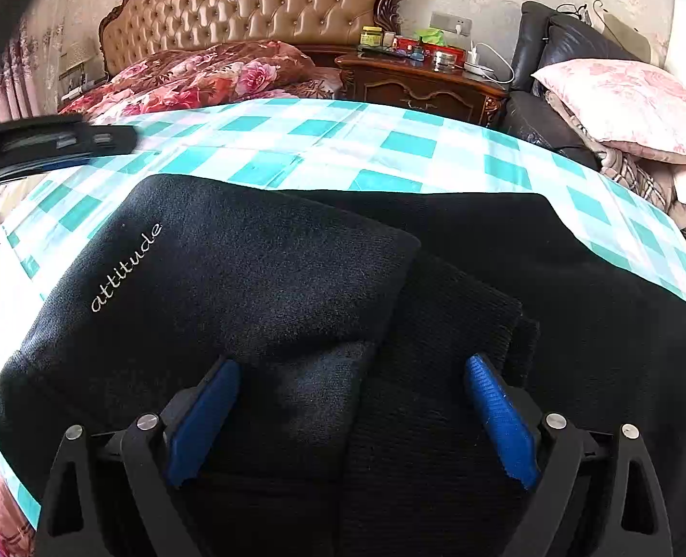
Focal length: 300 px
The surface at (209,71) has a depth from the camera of 71.6cm.
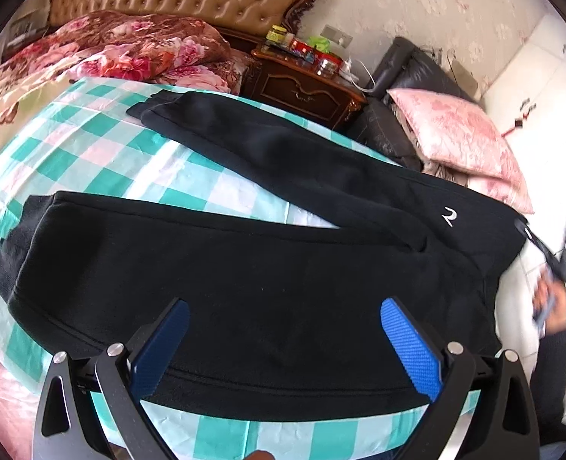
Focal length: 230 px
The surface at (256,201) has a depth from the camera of 32.6cm.
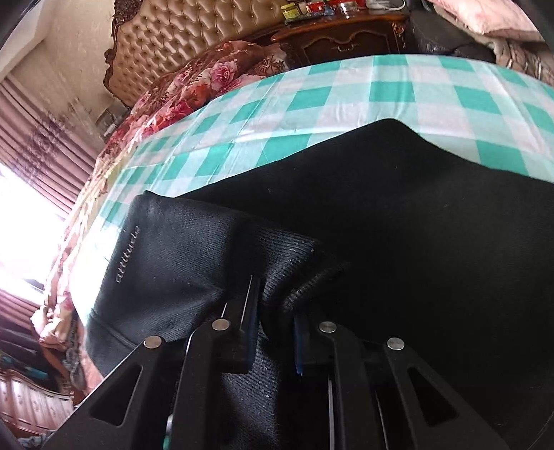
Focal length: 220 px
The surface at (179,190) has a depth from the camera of 30.9cm.
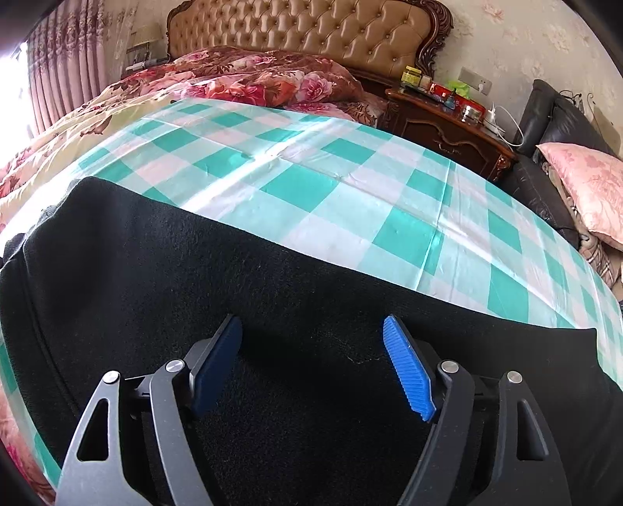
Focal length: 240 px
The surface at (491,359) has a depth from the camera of 12.1cm.
